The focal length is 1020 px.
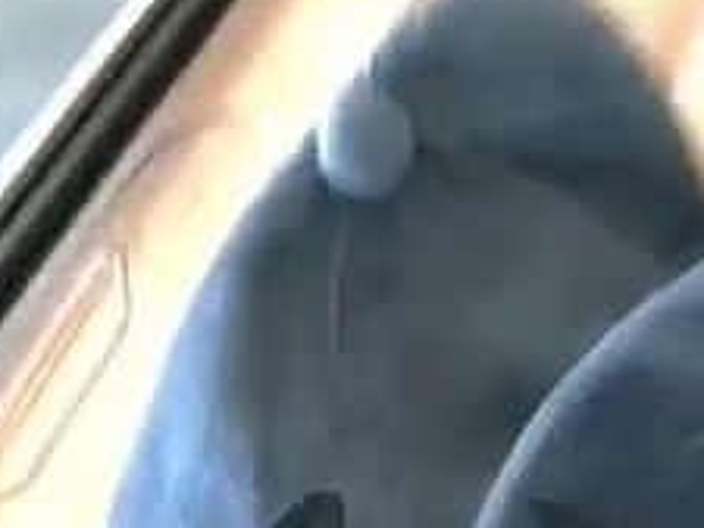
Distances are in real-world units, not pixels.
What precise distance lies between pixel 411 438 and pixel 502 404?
1.7 cm

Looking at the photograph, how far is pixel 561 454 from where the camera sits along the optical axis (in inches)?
5.02

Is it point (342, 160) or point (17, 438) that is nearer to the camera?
point (342, 160)

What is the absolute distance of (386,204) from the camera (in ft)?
0.552

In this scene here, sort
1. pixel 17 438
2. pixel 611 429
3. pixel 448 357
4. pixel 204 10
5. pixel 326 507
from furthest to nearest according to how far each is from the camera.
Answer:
pixel 204 10 > pixel 17 438 > pixel 448 357 > pixel 611 429 > pixel 326 507

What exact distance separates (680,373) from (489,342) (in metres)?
0.039

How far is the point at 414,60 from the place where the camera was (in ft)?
0.582

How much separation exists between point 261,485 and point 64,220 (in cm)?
27.9

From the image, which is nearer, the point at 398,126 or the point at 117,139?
the point at 398,126

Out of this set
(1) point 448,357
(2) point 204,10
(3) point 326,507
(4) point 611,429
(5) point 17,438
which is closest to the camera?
(3) point 326,507

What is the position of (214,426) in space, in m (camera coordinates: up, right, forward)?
(-0.023, -0.020, 0.144)

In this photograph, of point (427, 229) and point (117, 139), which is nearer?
point (427, 229)

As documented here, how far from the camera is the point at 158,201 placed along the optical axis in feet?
1.297

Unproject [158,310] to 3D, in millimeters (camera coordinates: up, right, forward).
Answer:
(-18, -70, 369)

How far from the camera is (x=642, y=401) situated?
0.425 feet

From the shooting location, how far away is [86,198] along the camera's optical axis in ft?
1.321

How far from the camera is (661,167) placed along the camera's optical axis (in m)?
0.193

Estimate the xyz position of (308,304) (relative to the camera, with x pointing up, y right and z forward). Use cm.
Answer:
(-0.6, -0.7, 15.5)

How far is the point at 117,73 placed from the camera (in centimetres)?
41.6

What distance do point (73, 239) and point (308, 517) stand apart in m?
0.315

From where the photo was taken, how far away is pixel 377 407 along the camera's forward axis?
15.1cm

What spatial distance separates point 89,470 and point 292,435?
0.703 ft

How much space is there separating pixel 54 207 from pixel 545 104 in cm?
25.2
